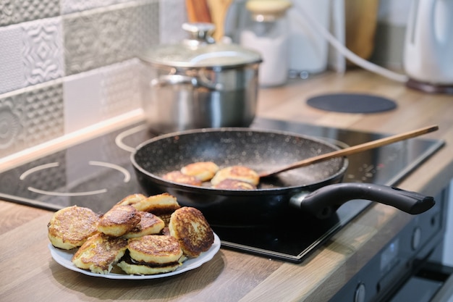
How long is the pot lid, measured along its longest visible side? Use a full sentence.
In real life, the pot lid is about 19 cm long.

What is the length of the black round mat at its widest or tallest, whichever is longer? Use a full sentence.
Tip to tip, the black round mat measures about 17 cm.

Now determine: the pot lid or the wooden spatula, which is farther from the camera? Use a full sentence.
Of the pot lid and the wooden spatula, the more remote from the camera is the pot lid.

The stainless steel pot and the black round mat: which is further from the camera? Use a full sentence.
Comparing the black round mat and the stainless steel pot, the more distant object is the black round mat.

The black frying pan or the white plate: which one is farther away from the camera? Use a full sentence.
Ranking the black frying pan and the white plate by depth, the farther comes out as the black frying pan.

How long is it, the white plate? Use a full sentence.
At full length, the white plate measures close to 19 cm.

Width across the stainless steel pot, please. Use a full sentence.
The physical width of the stainless steel pot comes out to 18 cm.

